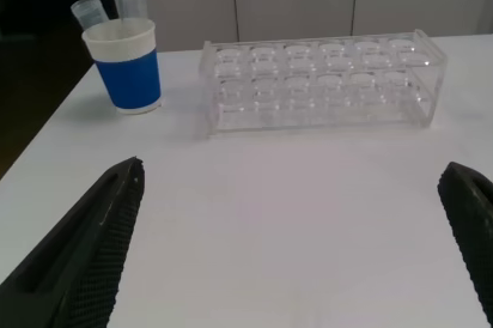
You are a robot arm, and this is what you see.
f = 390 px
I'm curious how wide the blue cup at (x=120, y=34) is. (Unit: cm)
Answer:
Around 6.5 centimetres
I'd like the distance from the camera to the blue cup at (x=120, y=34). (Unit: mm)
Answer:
Around 440 millimetres
